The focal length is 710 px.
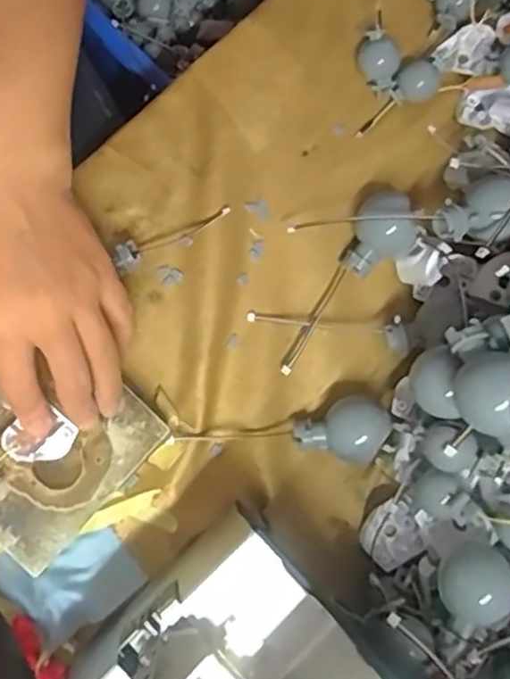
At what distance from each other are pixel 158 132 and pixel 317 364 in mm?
168

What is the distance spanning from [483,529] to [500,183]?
7.06 inches

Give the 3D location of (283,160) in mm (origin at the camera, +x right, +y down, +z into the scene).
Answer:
(17, -109, 424)

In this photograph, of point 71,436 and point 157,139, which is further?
point 157,139

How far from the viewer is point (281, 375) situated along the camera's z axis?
0.415 meters

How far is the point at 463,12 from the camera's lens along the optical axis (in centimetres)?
43.0

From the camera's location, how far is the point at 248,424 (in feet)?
1.343

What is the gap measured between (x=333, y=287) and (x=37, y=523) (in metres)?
0.211

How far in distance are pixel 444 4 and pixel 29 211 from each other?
0.962ft

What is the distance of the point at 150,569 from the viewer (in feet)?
1.288

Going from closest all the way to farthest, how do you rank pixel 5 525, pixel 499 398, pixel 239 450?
pixel 499 398
pixel 5 525
pixel 239 450

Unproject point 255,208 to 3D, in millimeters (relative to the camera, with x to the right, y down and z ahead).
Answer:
(0, -78, 417)

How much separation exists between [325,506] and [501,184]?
0.203 meters

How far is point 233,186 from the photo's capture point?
0.415m

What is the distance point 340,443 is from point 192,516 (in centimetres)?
9.2

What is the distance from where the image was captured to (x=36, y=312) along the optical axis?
31.2 cm

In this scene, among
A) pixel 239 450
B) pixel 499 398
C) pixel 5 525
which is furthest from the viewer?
pixel 239 450

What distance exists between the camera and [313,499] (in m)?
0.417

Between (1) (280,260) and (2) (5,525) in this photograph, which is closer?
(2) (5,525)

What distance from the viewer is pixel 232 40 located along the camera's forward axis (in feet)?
1.395

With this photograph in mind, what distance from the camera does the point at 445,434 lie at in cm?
35.8

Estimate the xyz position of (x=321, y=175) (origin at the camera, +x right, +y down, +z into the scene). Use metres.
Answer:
(0.040, -0.101, 0.430)

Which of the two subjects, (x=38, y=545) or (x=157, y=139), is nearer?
(x=38, y=545)
